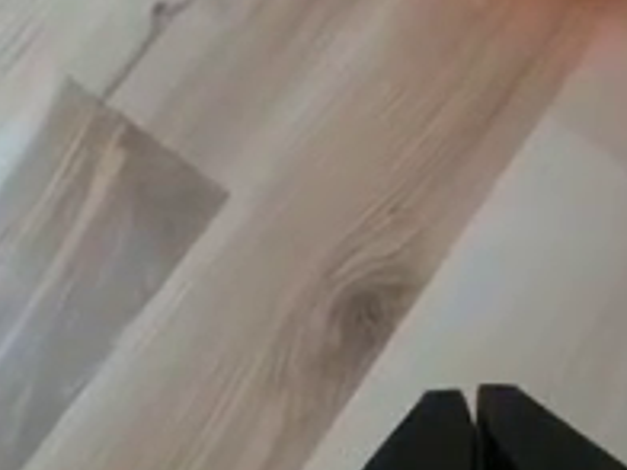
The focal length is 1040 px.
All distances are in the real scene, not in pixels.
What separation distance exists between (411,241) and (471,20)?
0.054 meters

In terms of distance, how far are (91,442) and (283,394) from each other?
0.038 m

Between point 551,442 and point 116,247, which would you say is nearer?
point 551,442

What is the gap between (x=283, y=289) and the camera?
0.211 meters

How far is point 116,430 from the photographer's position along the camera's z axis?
0.200m

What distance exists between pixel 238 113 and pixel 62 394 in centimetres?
6.7

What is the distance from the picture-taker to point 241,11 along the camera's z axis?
0.225m

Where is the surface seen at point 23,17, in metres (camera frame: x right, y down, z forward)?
(-0.059, -0.044, 0.216)

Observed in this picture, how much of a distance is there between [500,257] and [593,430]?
41mm

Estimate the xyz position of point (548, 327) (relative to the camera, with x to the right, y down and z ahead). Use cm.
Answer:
(5.0, 2.0, 21.9)

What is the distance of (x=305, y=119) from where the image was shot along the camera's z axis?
22.1cm

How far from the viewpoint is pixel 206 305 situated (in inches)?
8.19

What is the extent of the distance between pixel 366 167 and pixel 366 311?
0.031 m

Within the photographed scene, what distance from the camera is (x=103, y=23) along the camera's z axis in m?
0.219

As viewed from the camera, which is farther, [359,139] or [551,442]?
[359,139]

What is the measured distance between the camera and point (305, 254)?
214mm

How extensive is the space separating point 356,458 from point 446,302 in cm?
3.8

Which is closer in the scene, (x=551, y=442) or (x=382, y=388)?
(x=551, y=442)

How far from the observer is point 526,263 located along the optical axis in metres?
0.221

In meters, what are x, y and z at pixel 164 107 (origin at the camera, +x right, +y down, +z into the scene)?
(-0.030, -0.026, 0.216)

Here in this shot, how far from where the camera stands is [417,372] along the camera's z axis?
212 millimetres
